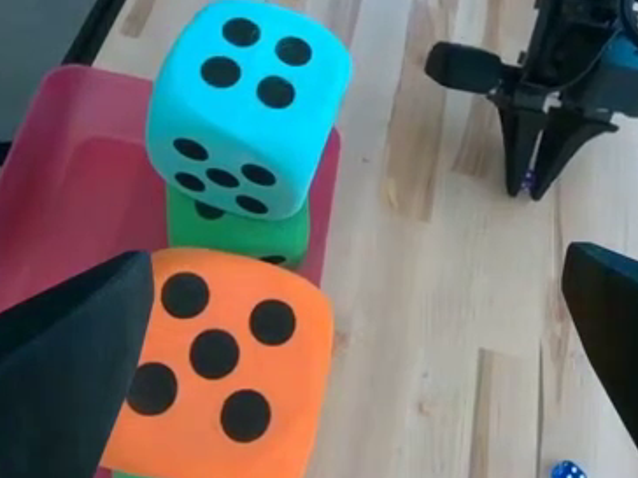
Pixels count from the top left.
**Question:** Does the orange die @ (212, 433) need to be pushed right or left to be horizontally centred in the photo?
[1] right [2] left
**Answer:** 1

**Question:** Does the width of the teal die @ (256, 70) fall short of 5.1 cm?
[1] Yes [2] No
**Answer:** 2

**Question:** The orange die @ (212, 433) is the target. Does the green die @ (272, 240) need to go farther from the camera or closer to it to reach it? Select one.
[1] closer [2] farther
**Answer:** 1

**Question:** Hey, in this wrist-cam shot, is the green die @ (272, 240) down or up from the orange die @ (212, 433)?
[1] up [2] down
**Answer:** 1

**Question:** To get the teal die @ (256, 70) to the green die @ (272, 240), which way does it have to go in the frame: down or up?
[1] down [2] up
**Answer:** 1

